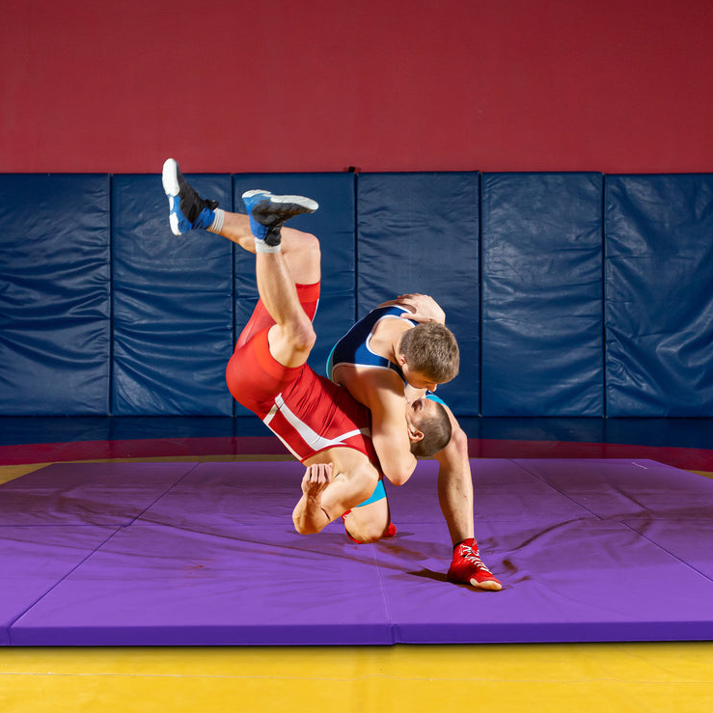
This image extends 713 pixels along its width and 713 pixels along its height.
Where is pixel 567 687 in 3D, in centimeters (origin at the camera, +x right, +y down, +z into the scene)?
(52, 82, 188)

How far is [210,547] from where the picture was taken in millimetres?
2900

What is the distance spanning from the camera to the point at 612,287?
736cm

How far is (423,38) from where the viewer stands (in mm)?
7621

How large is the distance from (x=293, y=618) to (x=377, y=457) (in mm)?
936

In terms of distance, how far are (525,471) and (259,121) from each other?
191 inches

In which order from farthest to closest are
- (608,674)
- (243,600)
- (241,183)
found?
(241,183) > (243,600) > (608,674)

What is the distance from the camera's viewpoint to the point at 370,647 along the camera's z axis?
2086 mm

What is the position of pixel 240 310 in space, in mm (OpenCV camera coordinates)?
(-1115, -447, 7317)

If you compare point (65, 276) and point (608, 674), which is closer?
point (608, 674)

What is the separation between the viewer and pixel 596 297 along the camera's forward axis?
24.1 ft

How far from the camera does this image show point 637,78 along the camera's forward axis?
25.2 ft

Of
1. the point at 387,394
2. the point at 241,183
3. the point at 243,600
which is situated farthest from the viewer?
the point at 241,183

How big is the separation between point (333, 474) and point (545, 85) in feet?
19.7

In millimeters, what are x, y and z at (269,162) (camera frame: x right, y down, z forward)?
(-873, -1950, 7621)

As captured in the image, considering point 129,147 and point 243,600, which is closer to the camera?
point 243,600

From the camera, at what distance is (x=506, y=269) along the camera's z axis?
290 inches

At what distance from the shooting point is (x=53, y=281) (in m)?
7.41

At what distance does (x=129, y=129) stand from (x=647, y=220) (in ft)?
17.1

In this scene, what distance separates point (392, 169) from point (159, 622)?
6187 millimetres

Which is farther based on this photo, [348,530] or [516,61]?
[516,61]

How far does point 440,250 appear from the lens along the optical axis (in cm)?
736

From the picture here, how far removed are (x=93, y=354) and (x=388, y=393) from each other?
5.39 meters
